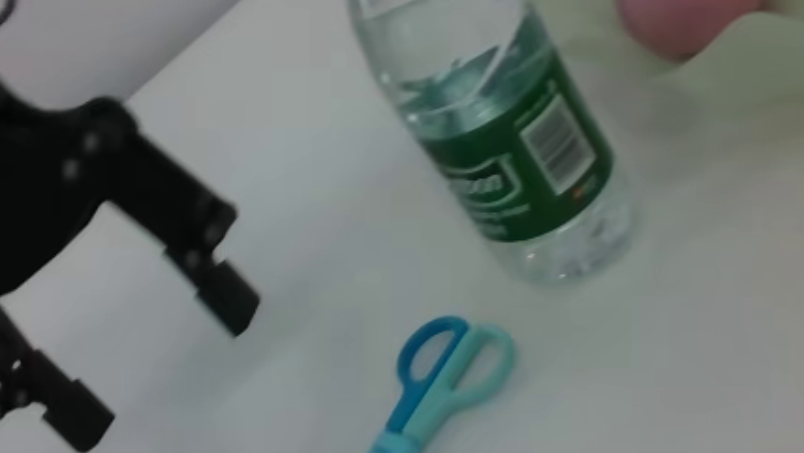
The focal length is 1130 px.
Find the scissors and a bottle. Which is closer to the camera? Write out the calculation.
Scissors: pixel (431, 399), depth ~ 41.9 cm
Bottle: pixel (459, 51), depth ~ 37.2 cm
Depths: 37.2 < 41.9
Answer: bottle
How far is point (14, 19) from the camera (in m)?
0.800
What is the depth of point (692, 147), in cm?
45.2
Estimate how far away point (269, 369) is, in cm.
50.3
